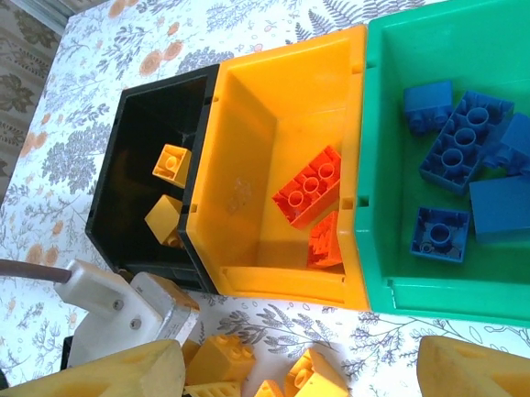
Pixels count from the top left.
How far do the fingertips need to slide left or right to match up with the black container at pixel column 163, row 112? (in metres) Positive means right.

-0.130

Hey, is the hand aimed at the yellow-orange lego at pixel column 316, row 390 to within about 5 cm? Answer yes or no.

no

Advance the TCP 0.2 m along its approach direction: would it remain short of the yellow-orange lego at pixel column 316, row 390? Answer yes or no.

no

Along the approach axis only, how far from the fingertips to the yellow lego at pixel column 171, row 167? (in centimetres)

25.7

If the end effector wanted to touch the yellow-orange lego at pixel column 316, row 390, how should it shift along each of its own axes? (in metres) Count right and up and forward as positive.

0.013, -0.128, 0.093

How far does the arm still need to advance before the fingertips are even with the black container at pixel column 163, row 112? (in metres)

0.296

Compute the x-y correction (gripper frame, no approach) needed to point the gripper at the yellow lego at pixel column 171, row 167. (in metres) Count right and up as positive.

-0.116, -0.027

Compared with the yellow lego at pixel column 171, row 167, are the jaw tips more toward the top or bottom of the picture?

bottom

